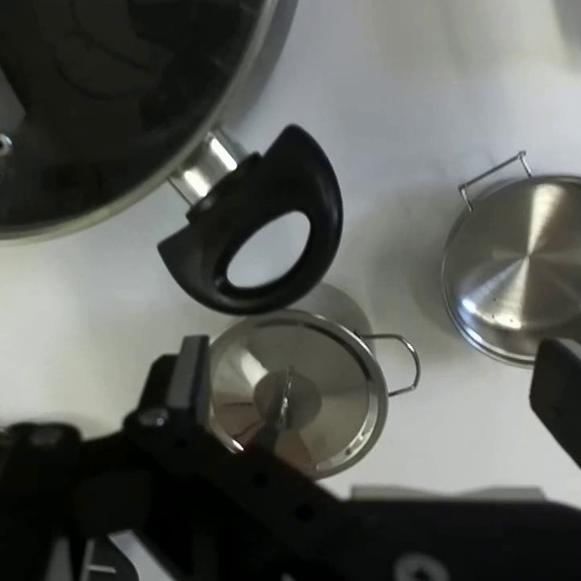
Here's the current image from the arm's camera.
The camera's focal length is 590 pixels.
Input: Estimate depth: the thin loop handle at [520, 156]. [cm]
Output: I'd say 30.7 cm.
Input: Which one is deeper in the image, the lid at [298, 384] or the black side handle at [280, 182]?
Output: It would be the lid.
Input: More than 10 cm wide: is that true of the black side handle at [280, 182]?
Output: no
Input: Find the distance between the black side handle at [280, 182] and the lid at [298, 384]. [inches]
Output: Somewhere around 4.4 in.
